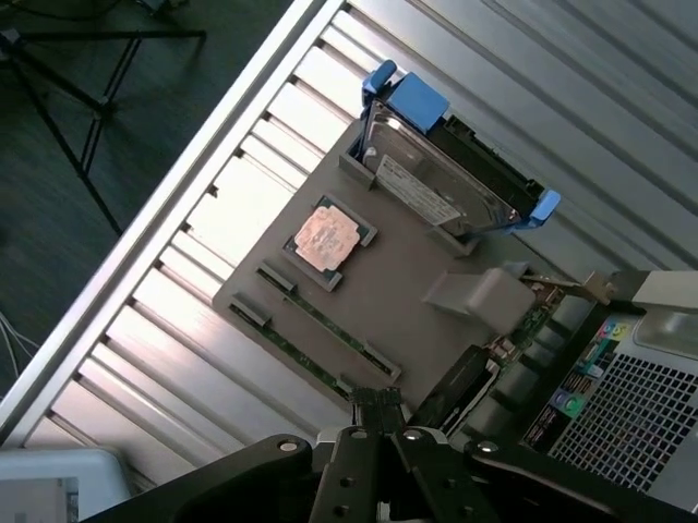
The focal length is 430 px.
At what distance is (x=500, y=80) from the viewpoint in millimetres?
375

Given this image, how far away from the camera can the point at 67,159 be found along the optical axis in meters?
1.188

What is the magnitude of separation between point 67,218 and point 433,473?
136.9cm

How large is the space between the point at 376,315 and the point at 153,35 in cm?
110.1

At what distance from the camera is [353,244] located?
1.145ft

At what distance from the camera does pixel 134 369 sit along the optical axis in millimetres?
367

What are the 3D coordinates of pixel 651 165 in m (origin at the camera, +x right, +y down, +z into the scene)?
(0.270, -0.090, 0.377)

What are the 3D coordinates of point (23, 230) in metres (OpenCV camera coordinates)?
(-0.906, -0.102, 1.187)

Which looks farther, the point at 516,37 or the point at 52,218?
the point at 52,218

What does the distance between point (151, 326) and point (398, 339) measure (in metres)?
0.212

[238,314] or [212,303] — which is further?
[212,303]

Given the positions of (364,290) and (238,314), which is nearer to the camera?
(238,314)

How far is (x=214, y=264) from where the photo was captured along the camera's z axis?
368 mm

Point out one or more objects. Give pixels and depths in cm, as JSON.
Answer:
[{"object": "square processor chip", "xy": [326, 235], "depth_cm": 34.8}, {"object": "dark expansion card", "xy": [457, 381], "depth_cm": 30.9}]

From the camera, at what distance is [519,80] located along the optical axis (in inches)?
14.80

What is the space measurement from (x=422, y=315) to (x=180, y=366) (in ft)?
0.693

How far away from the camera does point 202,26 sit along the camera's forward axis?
118.7 cm

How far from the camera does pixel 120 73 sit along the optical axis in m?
1.121
